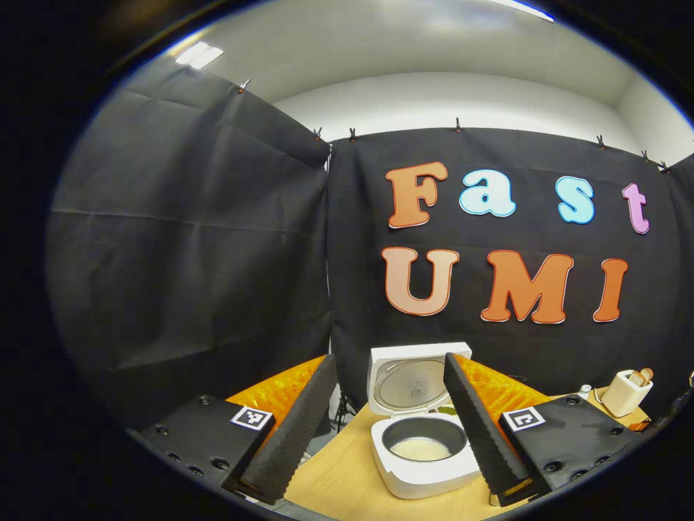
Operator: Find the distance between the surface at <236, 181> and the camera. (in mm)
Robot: About 687 mm.
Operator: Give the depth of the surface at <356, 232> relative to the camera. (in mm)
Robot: Approximately 1071 mm.
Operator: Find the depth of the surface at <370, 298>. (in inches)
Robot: 40.4 in or so.
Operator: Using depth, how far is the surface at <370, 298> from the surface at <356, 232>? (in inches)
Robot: It comes to 13.8 in.
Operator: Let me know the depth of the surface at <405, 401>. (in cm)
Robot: Its depth is about 46.6 cm.
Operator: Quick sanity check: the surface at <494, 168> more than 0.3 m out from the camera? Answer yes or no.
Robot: yes
